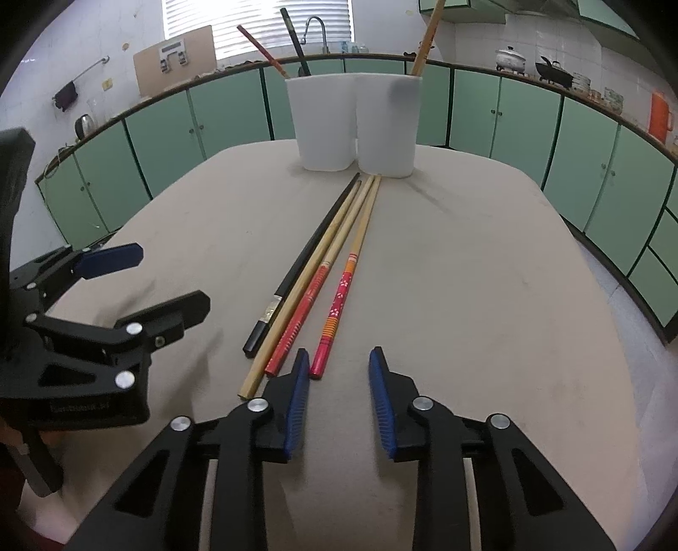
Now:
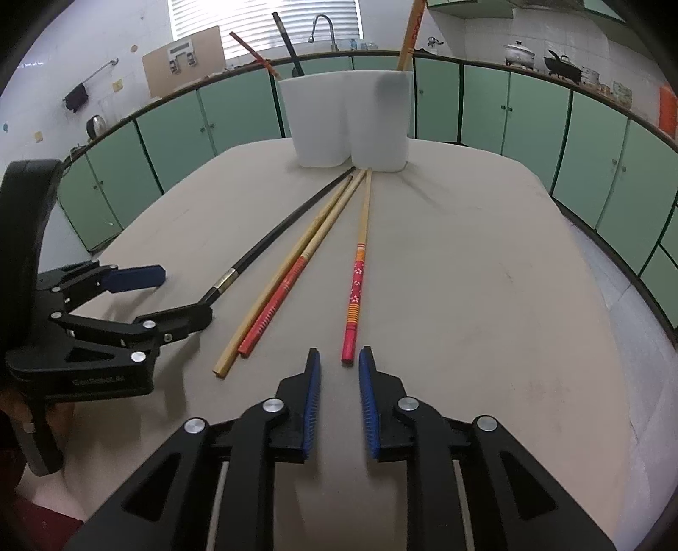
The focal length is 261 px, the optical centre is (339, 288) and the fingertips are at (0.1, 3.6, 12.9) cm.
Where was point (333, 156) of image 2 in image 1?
[340, 159]
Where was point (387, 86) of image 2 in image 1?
[400, 90]
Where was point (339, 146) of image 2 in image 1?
[347, 150]
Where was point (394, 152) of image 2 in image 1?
[404, 158]
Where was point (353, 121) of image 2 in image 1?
[362, 125]
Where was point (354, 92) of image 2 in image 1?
[365, 95]
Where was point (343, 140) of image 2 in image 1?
[350, 144]
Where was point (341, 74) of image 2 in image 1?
[351, 76]
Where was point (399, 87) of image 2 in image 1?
[412, 92]
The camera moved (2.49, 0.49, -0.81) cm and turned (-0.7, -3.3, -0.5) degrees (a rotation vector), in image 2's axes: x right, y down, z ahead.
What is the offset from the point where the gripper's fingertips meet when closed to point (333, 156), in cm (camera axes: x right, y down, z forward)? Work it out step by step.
Match in image 1: (340, 159)
Lens distortion: small
Without the rotation = (340, 159) rotated by (0.7, 3.3, 0.5) degrees = (356, 155)
Shift in x = 356 - 333 = 23 px
Pixels from centre = 356 - 339 = 17 px
Depth = (focal length * move right - pixels from centre * move ahead) / shift = (261 * 2.49 - 17 * (-0.81)) / 23 = (649.89 - (-13.77)) / 23 = 663.66 / 23 = 28.9 cm
Right of the camera ≈ -0.6 cm
Down from the camera ≈ -16.1 cm
Offset = (right, down, depth) - fingertips = (-0.6, -16.1, 28.9) - (0.1, 3.6, 12.9) = (-0.7, -19.7, 16.0) cm
Between the fingers? no
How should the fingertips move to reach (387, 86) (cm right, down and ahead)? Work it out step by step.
Match in image 1: (400, 90)
Lens distortion: too large to triangulate
Depth by eye ≈ 19.7 cm
Right of the camera ≈ 4.8 cm
Down from the camera ≈ -20.0 cm
Offset = (right, down, depth) - fingertips = (4.8, -20.0, 19.7) - (0.1, 3.6, 12.9) = (4.7, -23.6, 6.8) cm
Between the fingers? no
